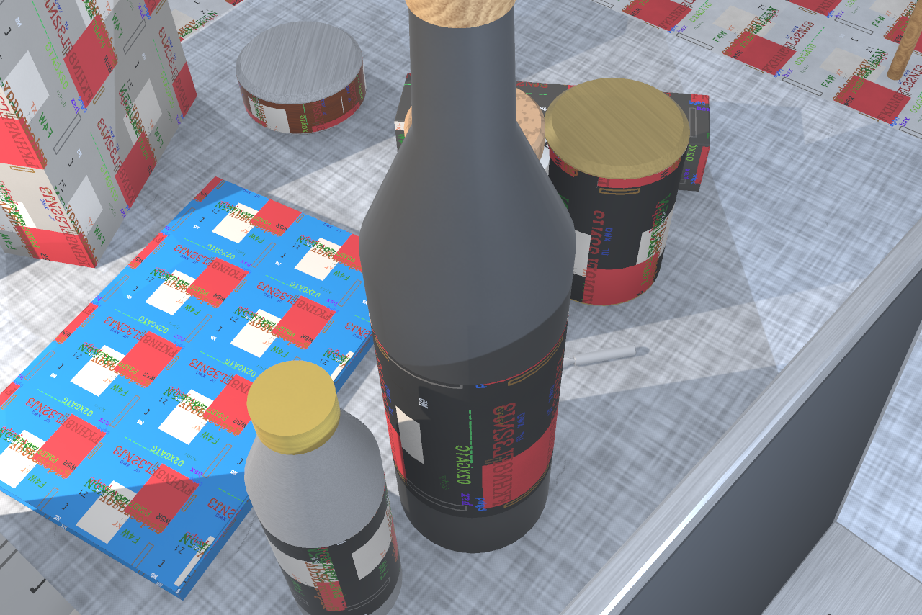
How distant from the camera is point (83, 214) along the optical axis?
1.796 ft

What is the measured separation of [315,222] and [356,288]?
5.9cm

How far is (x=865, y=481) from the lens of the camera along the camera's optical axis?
474 millimetres

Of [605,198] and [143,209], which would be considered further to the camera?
[143,209]

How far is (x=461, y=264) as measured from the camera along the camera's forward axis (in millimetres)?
297

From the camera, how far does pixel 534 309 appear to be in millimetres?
313

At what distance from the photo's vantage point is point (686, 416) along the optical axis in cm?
49.9

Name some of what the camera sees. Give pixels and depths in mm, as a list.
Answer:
- bottle (321, 494): 336 mm
- can (616, 181): 461 mm

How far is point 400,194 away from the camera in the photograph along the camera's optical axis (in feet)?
0.975

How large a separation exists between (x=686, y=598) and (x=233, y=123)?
1.586 feet

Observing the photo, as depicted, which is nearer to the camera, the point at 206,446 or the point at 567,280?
the point at 567,280

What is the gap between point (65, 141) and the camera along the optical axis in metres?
0.519

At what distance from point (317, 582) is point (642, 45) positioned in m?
0.468

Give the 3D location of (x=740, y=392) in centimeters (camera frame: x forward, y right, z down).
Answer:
(50.7, 15.0, 4.5)

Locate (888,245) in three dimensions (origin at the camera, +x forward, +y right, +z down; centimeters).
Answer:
(56.7, 25.6, -3.7)

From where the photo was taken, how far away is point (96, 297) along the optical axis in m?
0.543

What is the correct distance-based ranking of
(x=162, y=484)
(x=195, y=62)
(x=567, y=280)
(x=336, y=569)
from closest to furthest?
(x=567, y=280) < (x=336, y=569) < (x=162, y=484) < (x=195, y=62)

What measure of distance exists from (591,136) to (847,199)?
0.214 m
